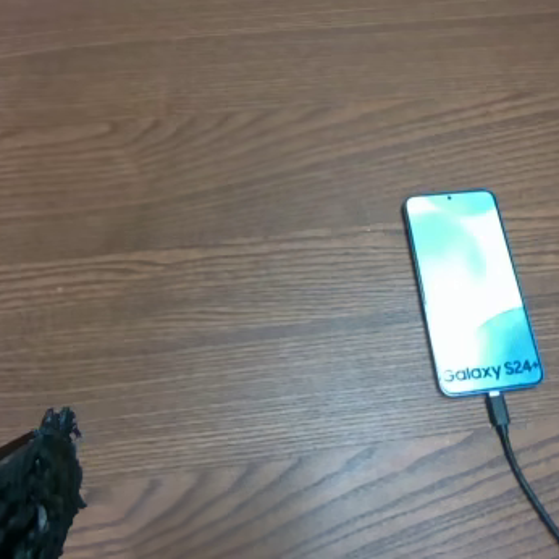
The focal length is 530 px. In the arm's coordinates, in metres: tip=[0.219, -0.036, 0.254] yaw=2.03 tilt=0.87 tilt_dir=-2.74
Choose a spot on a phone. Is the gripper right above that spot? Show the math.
Phone: at (487, 362)
Where the gripper would land: (298, 485)
Error right in the picture ≈ 0.128 m
Error up in the picture ≈ 0.082 m
Picture right, in the arm's axes = (cos(yaw), sin(yaw)) = (cos(2.03), sin(2.03)) = (-0.443, 0.896)
Picture up, in the arm's axes = (-sin(yaw), cos(yaw)) = (-0.896, -0.443)
Move = error right * picture right + error up * picture up = 0.128 * (-0.443, 0.896) + 0.082 * (-0.896, -0.443) = (-0.130, 0.078) m
New position = tip + move = (0.219, -0.036) + (-0.130, 0.078) = (0.089, 0.042) m
Length of the move = sqrt((-0.130)^2 + 0.078^2) = 0.152 m
Lined up (within 0.02 m)? 0.152 >= 0.02, so no
